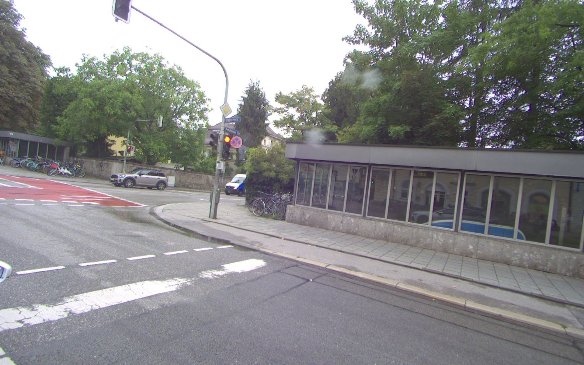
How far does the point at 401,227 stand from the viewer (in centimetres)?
975

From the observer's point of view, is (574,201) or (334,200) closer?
(574,201)

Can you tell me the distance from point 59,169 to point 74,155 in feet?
28.8

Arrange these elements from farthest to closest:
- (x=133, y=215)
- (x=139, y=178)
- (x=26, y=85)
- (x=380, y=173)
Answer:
(x=26, y=85) → (x=139, y=178) → (x=380, y=173) → (x=133, y=215)

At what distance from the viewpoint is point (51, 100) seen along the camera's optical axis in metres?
33.0

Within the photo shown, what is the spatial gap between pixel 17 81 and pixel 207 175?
955 inches

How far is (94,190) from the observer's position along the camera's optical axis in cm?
1662

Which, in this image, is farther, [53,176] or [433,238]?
[53,176]

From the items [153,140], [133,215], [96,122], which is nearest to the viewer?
[133,215]

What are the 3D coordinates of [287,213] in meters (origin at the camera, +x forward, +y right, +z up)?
(11.96, -0.21, -0.88)

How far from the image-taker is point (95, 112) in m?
24.3

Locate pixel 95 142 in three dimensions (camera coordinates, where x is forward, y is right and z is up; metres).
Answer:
(30.55, -20.18, 4.74)

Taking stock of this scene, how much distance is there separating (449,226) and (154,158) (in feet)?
93.3

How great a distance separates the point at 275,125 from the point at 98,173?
1857 cm

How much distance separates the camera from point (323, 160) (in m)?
11.1

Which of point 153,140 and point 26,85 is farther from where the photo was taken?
point 26,85

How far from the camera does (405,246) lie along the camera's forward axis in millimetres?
9453

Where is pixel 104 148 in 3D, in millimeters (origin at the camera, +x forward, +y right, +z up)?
(30459, -19133, 4124)

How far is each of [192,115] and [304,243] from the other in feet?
96.0

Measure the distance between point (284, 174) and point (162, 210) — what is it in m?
6.78

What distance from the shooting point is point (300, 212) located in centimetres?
1168

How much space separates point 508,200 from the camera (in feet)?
37.9

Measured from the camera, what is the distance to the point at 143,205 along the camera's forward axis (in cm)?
1272
